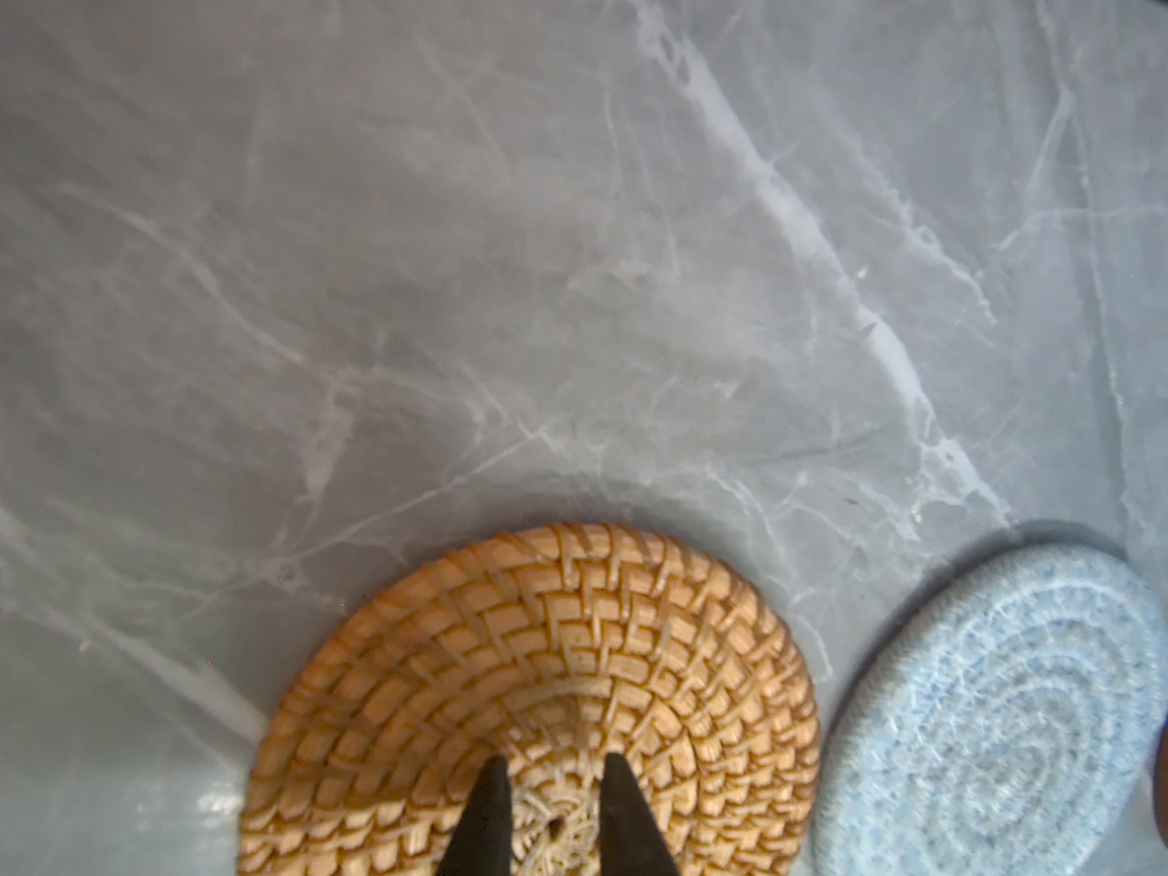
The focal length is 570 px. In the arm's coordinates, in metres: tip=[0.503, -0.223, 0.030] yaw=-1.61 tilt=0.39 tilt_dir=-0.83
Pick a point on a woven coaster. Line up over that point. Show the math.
Woven coaster: at (556, 635)
Spot straight below the gripper: (542, 770)
Gap right in the image ~ 0.003 m
Gap up in the image ~ 0.023 m
Image right, in the arm's axes = (cos(yaw), sin(yaw)) = (cos(-1.61), sin(-1.61)) = (-0.039, -0.999)
Image up, in the arm's axes = (-sin(yaw), cos(yaw)) = (0.999, -0.039)
Move = gap right * image right + gap up * image up = 0.003 * (-0.039, -0.999) + 0.023 * (0.999, -0.039) = (0.023, -0.004) m
Goal = tip + move = (0.503, -0.223) + (0.023, -0.004) = (0.526, -0.227) m
Distance to move = sqrt(0.023**2 + (-0.004)**2) = 0.023 m
Already lined up (within 0.02 m)? 0.023 >= 0.02, so no
